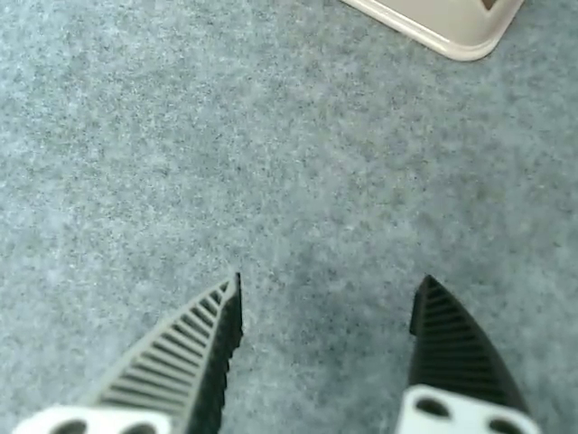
[request] Which is at less depth: the spot at 18,369 or the spot at 294,57?
[reply] spot at 18,369
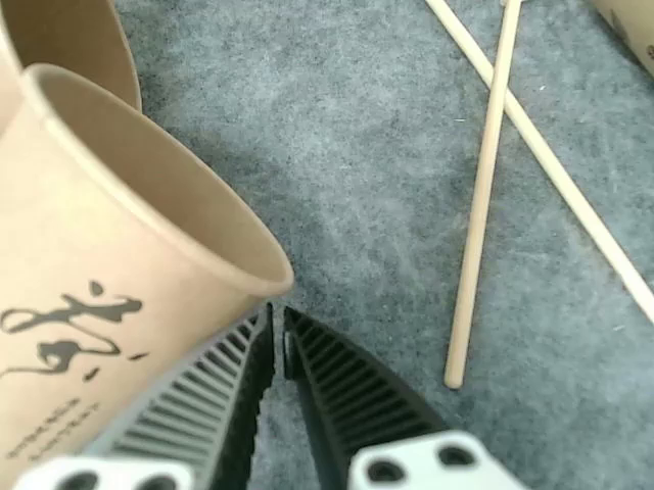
[request] Which is at less depth: the spot at 298,330 or the spot at 632,428?
[reply] spot at 298,330
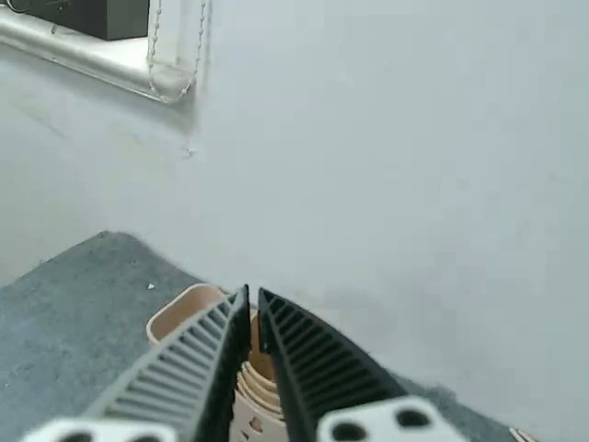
[request] Which is at less depth: the spot at 443,128 or the spot at 247,161?
[reply] spot at 443,128
